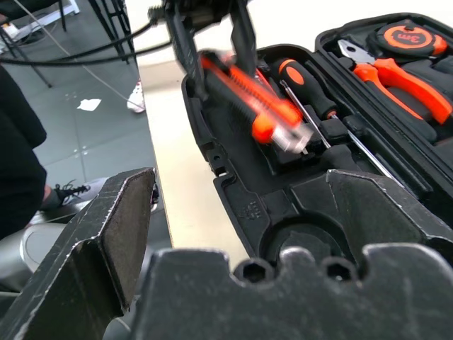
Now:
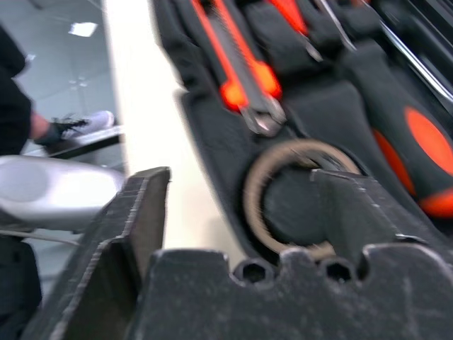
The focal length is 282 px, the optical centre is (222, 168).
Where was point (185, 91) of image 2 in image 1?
[216, 177]
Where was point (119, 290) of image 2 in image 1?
on the gripper
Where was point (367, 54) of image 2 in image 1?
[339, 151]
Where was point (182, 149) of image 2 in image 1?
[212, 217]
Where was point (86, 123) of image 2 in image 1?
[87, 189]
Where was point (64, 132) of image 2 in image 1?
[65, 198]
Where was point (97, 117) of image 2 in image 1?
[96, 184]
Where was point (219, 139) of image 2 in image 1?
[244, 211]
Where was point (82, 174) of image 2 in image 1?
hidden
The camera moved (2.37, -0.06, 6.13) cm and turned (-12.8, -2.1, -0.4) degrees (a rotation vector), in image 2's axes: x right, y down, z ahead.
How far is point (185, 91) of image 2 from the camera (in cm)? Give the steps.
In image 1: (216, 177)
Lens distortion: small
Corrected for the turn = (216, 177) rotated by (12.8, 2.1, 0.4) degrees = (227, 113)
Disparity in x = 227 - 185 = 42 px
Pixels from centre = 227 - 222 = 5 px
Depth = (focal length × move right - pixels from centre × move ahead) / disparity = (282 × 2.37 - 5 × 6.13) / 42 = (668.34 - 30.65) / 42 = 637.69 / 42 = 15.2 cm
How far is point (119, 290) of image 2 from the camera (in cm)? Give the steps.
In image 1: it moves with the camera, so can't triangulate
Depth ≈ 6.6 cm
